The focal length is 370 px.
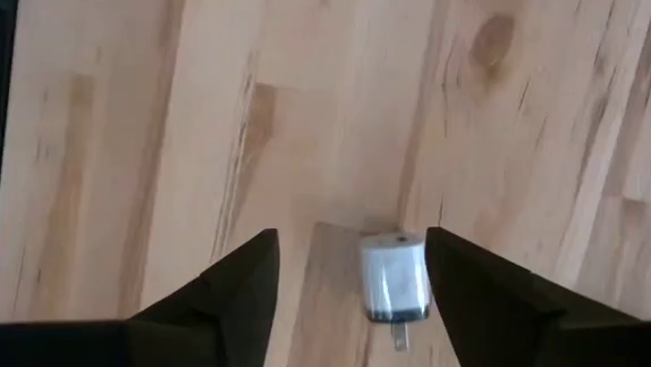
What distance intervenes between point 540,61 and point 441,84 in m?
0.05

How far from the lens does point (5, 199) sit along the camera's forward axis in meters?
0.21

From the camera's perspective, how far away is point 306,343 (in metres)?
0.20

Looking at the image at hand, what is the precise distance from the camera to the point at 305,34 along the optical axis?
0.19 m

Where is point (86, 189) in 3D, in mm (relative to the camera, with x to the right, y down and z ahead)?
(-136, 3, 207)

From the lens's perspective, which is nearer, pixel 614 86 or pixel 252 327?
pixel 252 327

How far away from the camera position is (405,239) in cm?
17.6

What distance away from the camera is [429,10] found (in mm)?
178

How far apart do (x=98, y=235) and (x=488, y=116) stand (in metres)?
0.22

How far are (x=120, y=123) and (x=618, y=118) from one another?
253 mm

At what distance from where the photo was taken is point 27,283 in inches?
8.55

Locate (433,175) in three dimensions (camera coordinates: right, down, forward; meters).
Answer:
(0.054, -0.004, 0.183)

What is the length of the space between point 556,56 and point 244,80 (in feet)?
0.50

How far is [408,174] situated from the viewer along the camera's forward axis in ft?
0.61

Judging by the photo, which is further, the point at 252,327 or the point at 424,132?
the point at 424,132

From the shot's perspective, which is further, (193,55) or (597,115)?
(193,55)

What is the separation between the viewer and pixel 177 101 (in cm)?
19.7

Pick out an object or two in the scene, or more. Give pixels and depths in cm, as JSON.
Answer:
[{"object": "white adapter plug", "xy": [395, 281], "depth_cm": 16.0}]
